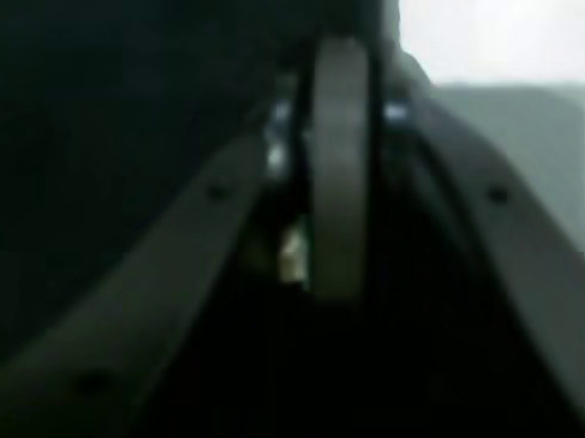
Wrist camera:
### Does point (574, 294) lie beyond 3cm of the camera? (yes/no)
Yes

### Does point (30, 411) lie beyond 3cm of the camera? (yes/no)
Yes

### Does point (41, 415) lie beyond 10cm of the camera? (yes/no)
No

### Does point (166, 285) lie beyond 3cm of the camera? (yes/no)
Yes

### Does point (36, 401) lie beyond 9cm of the camera? (yes/no)
No

### Does point (246, 203) lie beyond 10cm of the camera? (yes/no)
No

### I want to know how far point (166, 285) is from point (574, 294). [cm] Leave out the unit.
4.3

